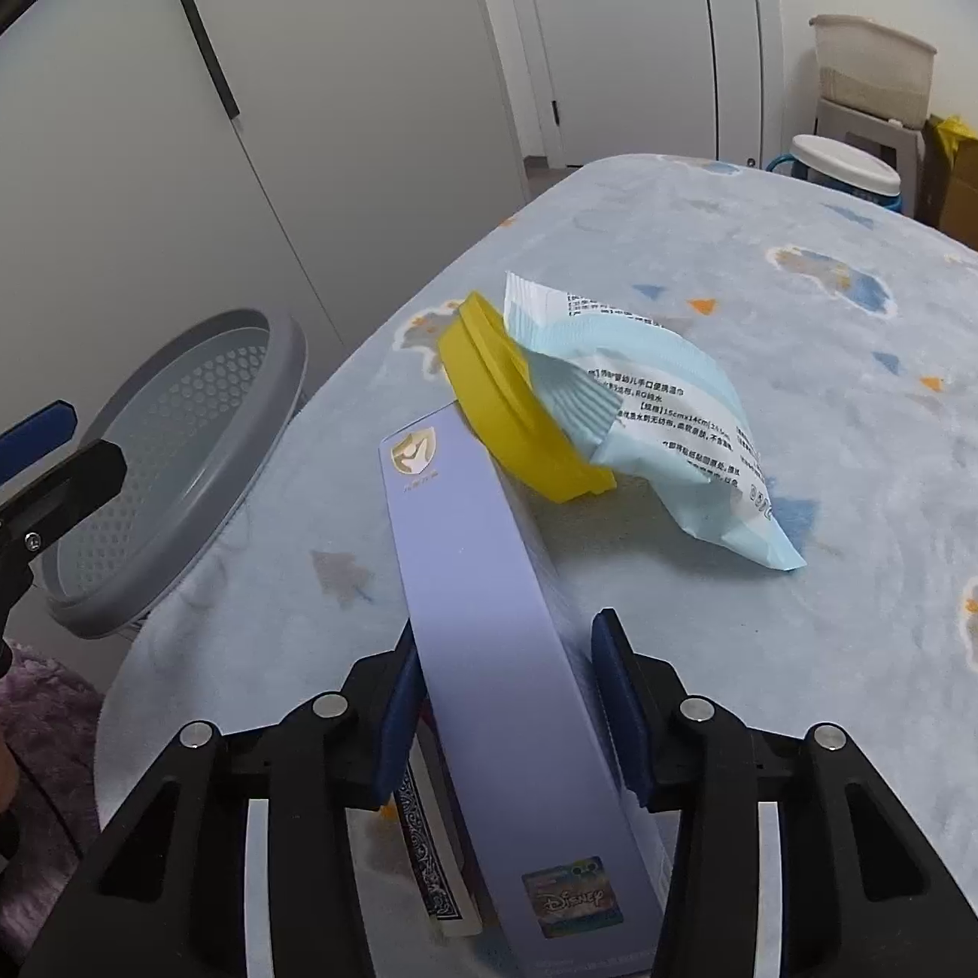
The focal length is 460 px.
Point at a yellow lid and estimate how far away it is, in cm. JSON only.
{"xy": [485, 365], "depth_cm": 11.6}
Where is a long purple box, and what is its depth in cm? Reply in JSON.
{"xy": [573, 864], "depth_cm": 6.6}
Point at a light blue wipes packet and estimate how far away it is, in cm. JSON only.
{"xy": [640, 402], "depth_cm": 10.2}
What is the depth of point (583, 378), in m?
0.100
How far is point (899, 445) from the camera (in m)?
0.144
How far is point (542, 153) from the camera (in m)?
1.485
